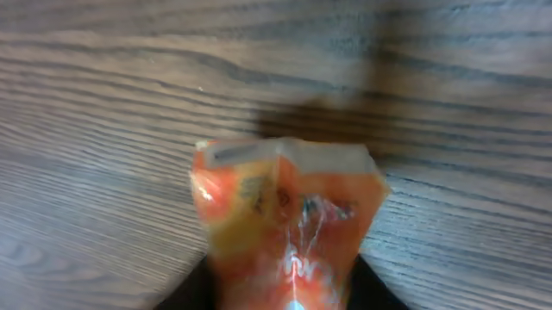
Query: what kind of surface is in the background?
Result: Dark brown wood grain
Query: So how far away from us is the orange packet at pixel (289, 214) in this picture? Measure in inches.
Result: approx. 2.9 inches
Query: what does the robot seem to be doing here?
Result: Probably picking up or placing an item
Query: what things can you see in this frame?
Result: A blurry orange packet-like item, with dark shapes at the bottom edge, over a wood-grain surface.
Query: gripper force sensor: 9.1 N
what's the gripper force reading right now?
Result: 9.1 N
